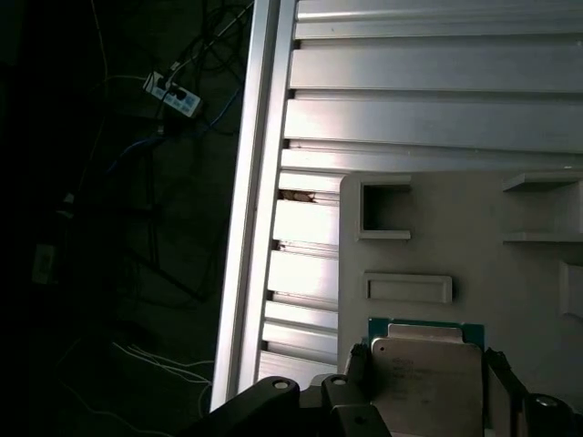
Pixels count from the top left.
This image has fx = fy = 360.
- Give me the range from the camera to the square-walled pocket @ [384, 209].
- 0.250m
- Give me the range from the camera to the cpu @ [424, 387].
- 0.140m
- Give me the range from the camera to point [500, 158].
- 0.238m
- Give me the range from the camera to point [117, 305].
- 1.158m
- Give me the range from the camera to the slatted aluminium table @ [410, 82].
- 0.256m
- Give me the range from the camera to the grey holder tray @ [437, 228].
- 0.240m
